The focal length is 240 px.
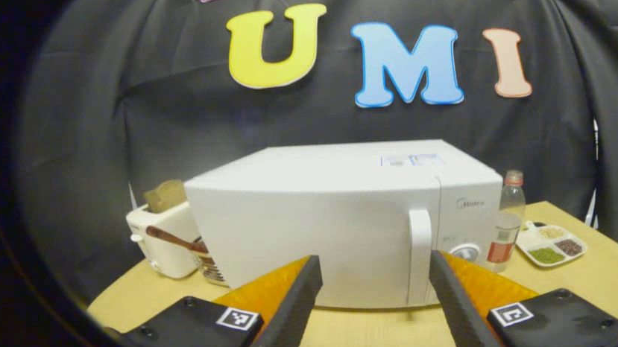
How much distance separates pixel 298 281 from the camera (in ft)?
0.397

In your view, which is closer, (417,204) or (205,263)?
(417,204)

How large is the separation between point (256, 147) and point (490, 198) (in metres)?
0.683

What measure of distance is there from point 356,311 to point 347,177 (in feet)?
0.941

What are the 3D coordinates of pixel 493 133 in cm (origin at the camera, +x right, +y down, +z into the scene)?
(64.6, -15.2, 65.0)

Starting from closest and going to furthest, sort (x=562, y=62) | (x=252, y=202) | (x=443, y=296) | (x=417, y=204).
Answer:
1. (x=443, y=296)
2. (x=417, y=204)
3. (x=252, y=202)
4. (x=562, y=62)

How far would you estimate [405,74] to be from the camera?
65.7 centimetres

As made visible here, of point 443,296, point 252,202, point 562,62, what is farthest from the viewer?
point 562,62

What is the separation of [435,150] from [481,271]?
343 millimetres

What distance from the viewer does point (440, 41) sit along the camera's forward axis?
0.601 m

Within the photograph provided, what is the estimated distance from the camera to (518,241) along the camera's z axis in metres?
0.391

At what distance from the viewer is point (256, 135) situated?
29.90 inches

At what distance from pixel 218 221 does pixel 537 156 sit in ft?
3.473

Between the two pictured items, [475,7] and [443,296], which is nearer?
[443,296]

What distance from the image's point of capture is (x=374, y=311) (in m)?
0.348

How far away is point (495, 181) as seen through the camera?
21.3 cm

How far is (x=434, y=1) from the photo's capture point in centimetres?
56.6

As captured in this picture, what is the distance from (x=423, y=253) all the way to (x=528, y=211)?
60.7 centimetres

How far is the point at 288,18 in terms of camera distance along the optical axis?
2.222ft

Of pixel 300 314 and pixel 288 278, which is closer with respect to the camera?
pixel 300 314

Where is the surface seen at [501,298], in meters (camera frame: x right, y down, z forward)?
(0.080, 0.070, 0.068)

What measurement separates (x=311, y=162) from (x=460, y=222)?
10.10 inches

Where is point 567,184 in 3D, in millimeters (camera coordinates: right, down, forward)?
(1106, 103, 577)
